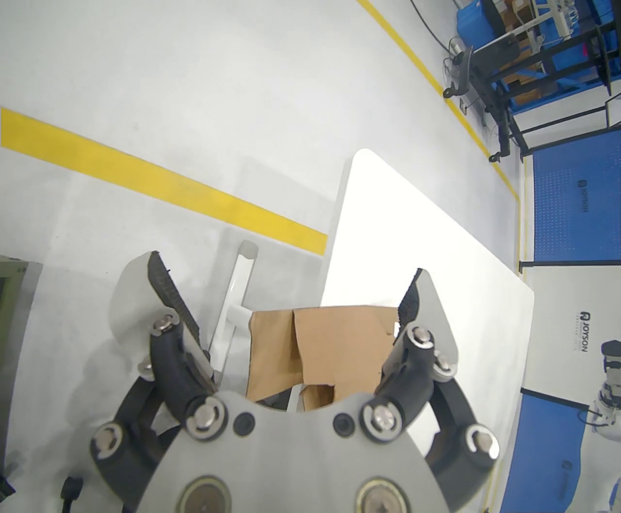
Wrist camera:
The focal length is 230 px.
Depth reading at the point at (65, 267)? -> 0.577 meters.
Say the depth of the point at (361, 286). -> 0.287 meters.
For this image, determine the depth of the point at (363, 52). -> 1.228 meters.
From where this photo was taken, how far away is the point at (415, 368)? -> 0.073 meters.
Say the depth of the point at (485, 442). -> 0.062 meters.
